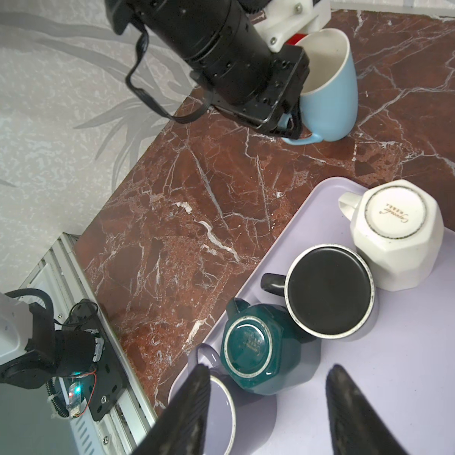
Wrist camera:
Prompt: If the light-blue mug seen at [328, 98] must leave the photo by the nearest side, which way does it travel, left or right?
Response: Right.

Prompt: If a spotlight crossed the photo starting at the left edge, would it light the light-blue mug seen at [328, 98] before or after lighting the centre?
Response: After.

